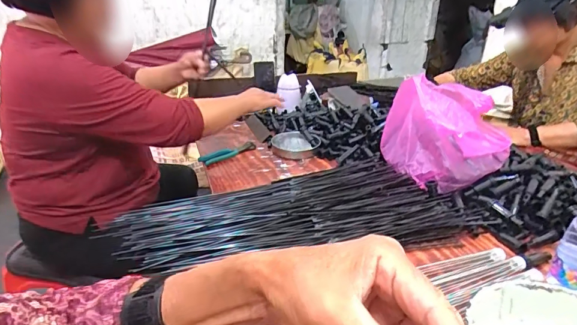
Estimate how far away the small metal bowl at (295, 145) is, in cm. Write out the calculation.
Edges: (270, 142), (321, 142)
Physical size ≈ 13.7 cm
Apparent size = 321 − 270 = 51 px
Focal length ≈ 380 px
Distance from the camera = focal length × physical size ÷ apparent size = 380 × 13.7 ÷ 51 = 102.1 cm
